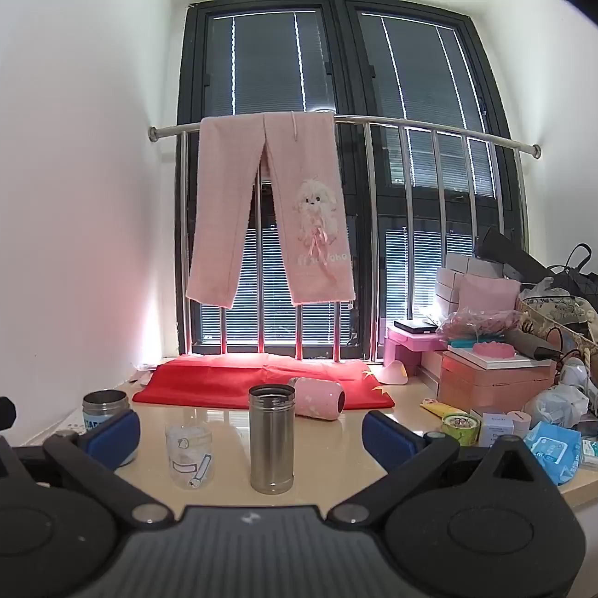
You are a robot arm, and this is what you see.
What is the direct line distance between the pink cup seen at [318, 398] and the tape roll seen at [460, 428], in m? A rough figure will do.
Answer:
0.30 metres
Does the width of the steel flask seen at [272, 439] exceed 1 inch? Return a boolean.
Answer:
True
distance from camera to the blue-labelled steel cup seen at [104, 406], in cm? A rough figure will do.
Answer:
48 centimetres
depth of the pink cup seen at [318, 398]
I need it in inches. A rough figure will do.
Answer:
27 inches
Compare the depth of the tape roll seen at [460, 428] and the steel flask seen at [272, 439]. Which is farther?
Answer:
The tape roll
